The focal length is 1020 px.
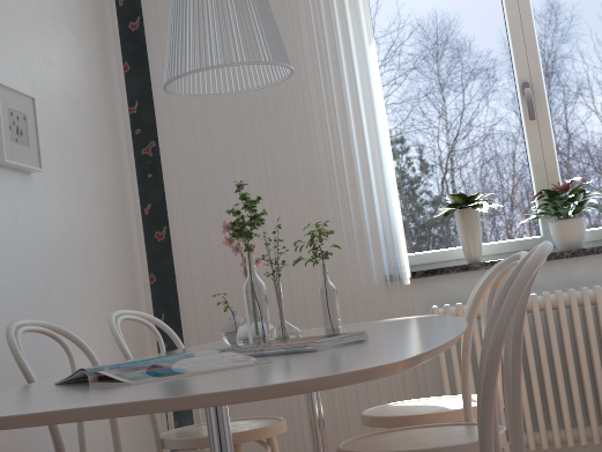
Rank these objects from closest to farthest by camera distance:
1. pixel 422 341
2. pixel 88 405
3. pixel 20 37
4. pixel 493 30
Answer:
1. pixel 88 405
2. pixel 422 341
3. pixel 20 37
4. pixel 493 30

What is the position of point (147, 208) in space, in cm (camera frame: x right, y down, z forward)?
(-71, -8, 470)

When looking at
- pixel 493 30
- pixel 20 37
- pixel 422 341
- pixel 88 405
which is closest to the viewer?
pixel 88 405

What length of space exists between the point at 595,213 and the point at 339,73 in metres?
1.30

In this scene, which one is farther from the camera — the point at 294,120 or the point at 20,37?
the point at 294,120

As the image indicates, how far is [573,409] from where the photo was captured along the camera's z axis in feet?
13.9

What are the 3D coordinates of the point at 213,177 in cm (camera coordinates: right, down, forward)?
(-40, -22, 459)

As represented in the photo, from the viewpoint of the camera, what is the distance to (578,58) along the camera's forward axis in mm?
4702

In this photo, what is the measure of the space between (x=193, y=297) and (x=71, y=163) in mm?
924

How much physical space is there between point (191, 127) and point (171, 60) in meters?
2.46

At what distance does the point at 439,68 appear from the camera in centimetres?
479

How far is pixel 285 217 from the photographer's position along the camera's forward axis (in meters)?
4.52

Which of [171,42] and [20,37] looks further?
[20,37]

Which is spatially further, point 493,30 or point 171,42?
point 493,30

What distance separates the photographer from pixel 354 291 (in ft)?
14.6

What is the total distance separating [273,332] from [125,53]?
105 inches

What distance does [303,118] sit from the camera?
453 centimetres

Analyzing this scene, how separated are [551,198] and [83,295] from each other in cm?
202

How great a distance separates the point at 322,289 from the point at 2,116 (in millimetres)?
1353

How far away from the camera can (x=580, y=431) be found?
416 cm

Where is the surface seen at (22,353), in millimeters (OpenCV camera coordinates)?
(-690, 316, 2504)

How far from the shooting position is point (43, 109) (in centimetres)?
376

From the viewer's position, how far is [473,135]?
187 inches
